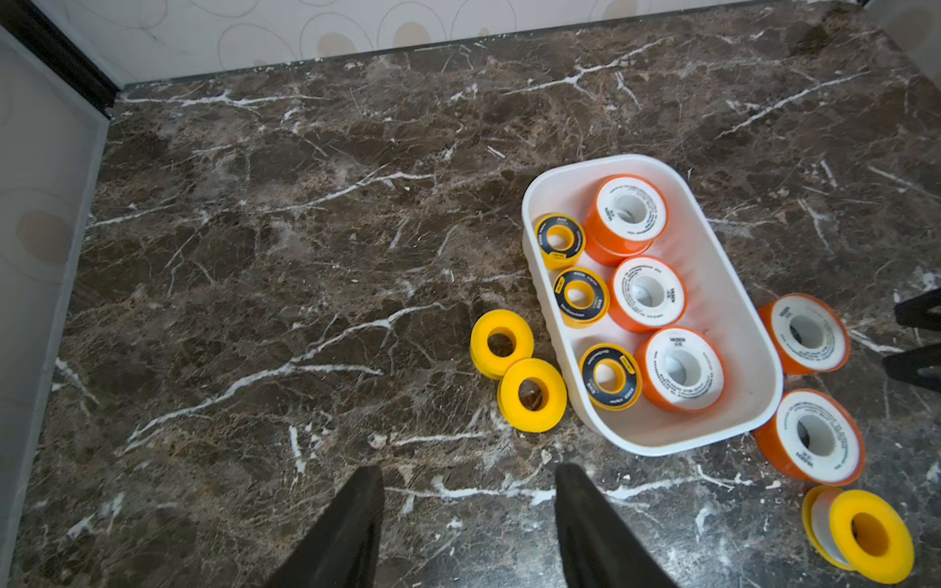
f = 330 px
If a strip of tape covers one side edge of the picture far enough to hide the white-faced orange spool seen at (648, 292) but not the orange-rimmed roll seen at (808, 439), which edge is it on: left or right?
Left
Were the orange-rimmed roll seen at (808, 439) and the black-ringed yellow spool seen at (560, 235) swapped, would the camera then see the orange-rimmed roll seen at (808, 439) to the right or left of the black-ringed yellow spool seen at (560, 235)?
Left
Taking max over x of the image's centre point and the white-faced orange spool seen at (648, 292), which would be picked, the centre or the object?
The object
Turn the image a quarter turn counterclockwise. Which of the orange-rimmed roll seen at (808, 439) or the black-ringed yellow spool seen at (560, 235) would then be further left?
The black-ringed yellow spool
